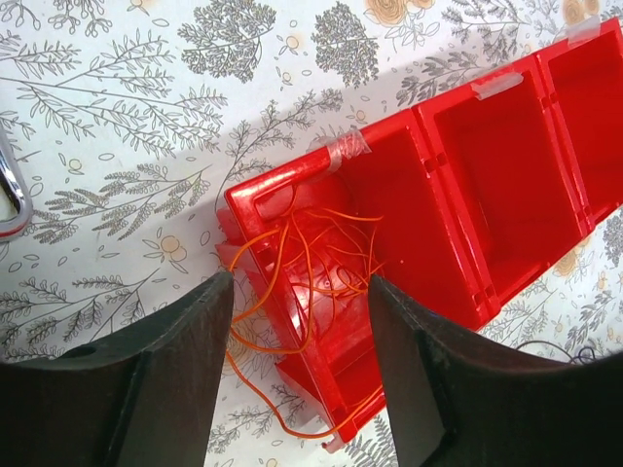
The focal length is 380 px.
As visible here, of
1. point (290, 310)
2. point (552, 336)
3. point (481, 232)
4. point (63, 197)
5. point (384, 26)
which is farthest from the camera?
point (552, 336)

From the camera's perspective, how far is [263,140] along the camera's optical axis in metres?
0.26

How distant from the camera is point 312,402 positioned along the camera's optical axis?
0.702ft

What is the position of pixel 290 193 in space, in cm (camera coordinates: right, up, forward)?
(-0.9, 3.0, 26.0)

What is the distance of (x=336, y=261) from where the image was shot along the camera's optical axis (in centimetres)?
27.7

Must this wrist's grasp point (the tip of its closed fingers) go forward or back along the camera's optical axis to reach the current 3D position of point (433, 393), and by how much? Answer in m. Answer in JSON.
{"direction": "back", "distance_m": 0.074}

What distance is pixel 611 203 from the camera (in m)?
0.36

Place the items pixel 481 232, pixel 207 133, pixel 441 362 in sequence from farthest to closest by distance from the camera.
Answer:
1. pixel 481 232
2. pixel 207 133
3. pixel 441 362

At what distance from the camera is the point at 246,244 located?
0.569ft

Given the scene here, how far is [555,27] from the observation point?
1.315 feet

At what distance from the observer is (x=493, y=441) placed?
5.8 cm

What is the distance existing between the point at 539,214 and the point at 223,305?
277 mm

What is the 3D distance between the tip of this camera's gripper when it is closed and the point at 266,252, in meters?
0.03

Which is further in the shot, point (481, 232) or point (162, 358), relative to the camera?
point (481, 232)

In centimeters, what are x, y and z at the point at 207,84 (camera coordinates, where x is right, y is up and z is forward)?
(-6.1, 9.8, 24.2)

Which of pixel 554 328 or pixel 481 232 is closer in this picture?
pixel 481 232

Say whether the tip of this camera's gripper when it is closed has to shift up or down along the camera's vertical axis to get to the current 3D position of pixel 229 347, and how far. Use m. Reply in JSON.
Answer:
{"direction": "down", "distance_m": 0.054}

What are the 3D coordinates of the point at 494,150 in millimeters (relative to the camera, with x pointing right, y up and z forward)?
(155, 70, 307)

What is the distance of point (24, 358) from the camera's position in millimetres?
200

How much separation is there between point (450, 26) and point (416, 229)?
0.21 meters

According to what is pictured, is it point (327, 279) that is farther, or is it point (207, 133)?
point (327, 279)

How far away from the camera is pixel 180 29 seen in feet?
0.77

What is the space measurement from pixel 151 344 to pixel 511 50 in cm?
42.7

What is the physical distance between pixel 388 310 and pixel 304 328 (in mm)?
76

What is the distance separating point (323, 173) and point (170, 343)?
5.31 inches

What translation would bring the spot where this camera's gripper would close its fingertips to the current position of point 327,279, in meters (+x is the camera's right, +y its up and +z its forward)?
(0.018, -0.013, 0.125)

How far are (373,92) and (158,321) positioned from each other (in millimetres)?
260
